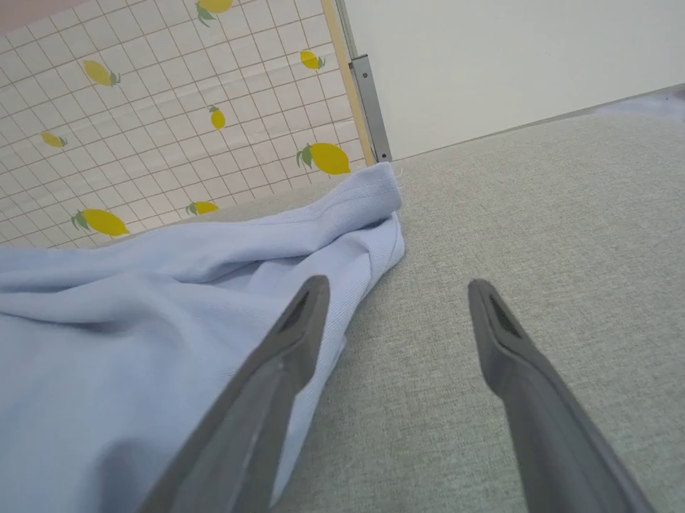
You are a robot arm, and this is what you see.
[INFO] estimated depth of the lemon-printed grid panel at pixel [106, 106] (m): 0.775
[INFO] distance from camera to the plain white board at pixel [536, 63] (m): 0.876
[INFO] the point at [341, 212] distance from lens (m): 0.219
[INFO] the point at [180, 74] depth value (m): 0.740
[INFO] the point at [433, 370] distance from viewpoint (m): 0.151
[INFO] farther from camera (the point at [510, 363] vs the point at [668, 401]): point at [668, 401]
